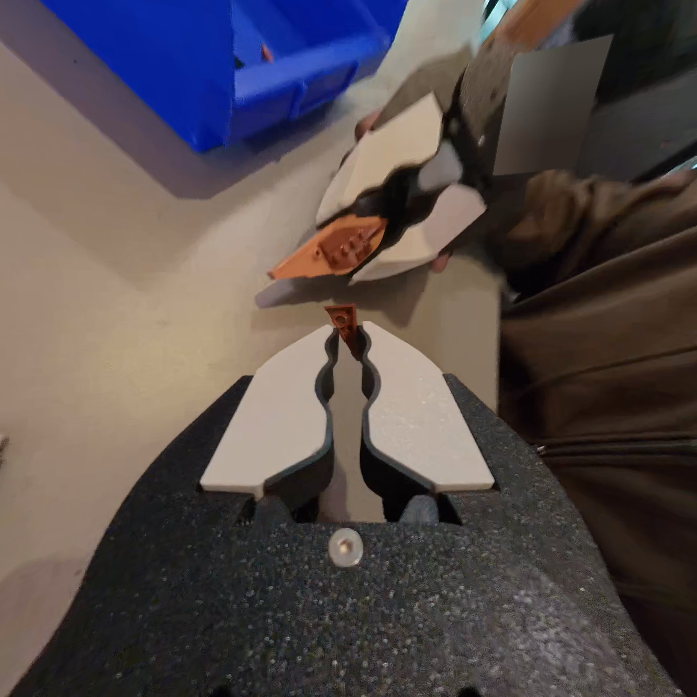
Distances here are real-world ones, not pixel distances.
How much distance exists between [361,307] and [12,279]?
0.17 m

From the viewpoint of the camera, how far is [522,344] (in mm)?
320

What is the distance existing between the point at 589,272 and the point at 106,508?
1.347ft

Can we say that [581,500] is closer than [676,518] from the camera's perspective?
No

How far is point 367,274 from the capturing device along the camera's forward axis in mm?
181

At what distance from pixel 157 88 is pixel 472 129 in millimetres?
170

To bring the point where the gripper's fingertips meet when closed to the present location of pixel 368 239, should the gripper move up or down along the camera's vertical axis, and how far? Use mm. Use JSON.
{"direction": "up", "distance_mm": 59}

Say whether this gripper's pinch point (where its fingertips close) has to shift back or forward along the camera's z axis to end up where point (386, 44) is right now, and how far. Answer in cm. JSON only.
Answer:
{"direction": "forward", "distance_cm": 9.4}

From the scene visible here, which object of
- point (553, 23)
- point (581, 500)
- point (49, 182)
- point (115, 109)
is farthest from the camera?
point (553, 23)

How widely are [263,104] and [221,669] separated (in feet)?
0.68

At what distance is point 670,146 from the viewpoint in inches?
24.53

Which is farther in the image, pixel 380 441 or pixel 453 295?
pixel 453 295

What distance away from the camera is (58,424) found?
0.360 ft

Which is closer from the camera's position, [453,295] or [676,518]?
[676,518]

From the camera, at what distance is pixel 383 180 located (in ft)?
0.54

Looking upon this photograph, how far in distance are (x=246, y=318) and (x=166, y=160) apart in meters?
0.10

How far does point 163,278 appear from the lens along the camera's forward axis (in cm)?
14.5

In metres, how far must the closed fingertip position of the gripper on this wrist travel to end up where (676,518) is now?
0.23

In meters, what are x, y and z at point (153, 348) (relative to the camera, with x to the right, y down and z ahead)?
(-0.089, 0.000, 0.134)

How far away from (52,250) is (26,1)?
13.8 centimetres

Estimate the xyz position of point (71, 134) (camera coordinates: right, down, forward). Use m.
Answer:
(-0.133, -0.103, 0.140)

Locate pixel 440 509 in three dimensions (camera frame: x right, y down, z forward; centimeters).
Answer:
(1.9, 3.4, 6.2)

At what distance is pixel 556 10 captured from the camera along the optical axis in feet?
3.64

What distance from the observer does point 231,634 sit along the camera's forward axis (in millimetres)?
41

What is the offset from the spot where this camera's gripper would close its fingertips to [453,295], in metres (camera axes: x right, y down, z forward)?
(0.103, -0.042, 0.141)

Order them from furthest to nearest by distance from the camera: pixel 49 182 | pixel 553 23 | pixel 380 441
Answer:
pixel 553 23, pixel 49 182, pixel 380 441

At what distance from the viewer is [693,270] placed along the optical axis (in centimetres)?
24.4
